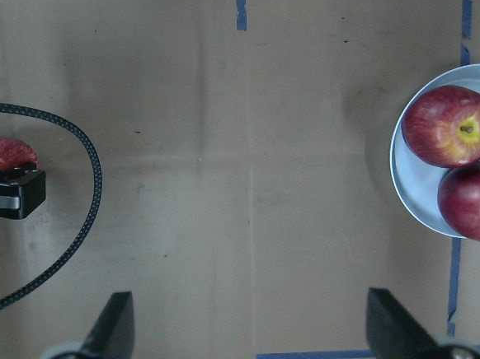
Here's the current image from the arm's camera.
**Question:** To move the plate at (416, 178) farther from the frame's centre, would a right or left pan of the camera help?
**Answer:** left

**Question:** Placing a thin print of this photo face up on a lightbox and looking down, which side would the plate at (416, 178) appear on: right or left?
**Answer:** right

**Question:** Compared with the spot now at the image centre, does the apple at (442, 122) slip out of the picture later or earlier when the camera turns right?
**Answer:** later

